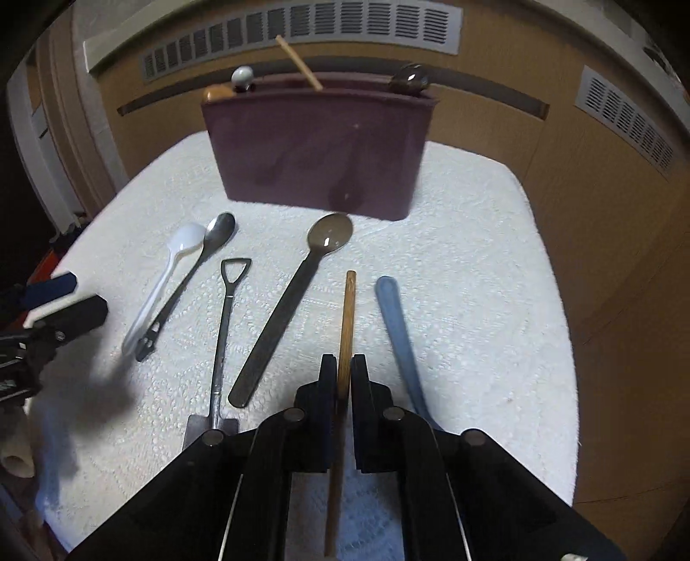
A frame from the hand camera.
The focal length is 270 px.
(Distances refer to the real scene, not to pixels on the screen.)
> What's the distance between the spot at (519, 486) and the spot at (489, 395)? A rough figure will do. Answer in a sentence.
From the spot at (519, 486) to the spot at (489, 395) it is 0.10 m.
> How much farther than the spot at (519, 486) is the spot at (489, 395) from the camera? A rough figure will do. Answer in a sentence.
Subtracting the depth of the spot at (519, 486) from that of the spot at (489, 395) gives 0.09 m.
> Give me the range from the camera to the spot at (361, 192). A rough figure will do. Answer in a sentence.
The distance from the camera to the spot at (361, 192) is 0.20 m.
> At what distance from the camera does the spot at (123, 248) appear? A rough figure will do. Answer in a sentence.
Judging by eye, the spot at (123, 248) is 0.20 m from the camera.
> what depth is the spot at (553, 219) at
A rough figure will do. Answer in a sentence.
Seen from the camera, the spot at (553, 219) lies at a depth of 0.36 m.
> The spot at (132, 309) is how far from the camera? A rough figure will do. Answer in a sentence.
In this image, the depth of the spot at (132, 309) is roughly 0.16 m.
